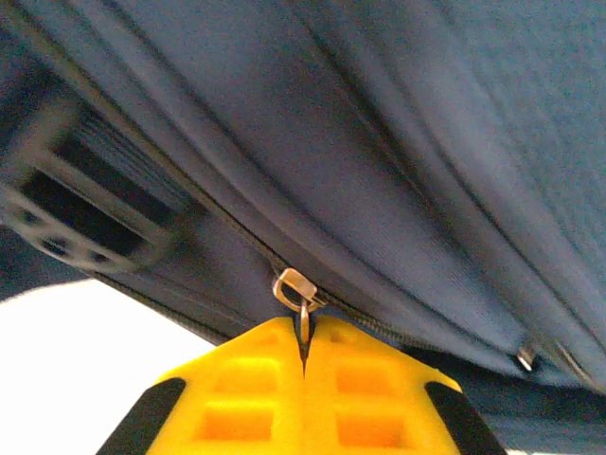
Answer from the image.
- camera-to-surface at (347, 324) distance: 3.4 in
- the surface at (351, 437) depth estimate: 2.4 in
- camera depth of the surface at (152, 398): 2.3 in
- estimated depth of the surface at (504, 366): 3.7 in
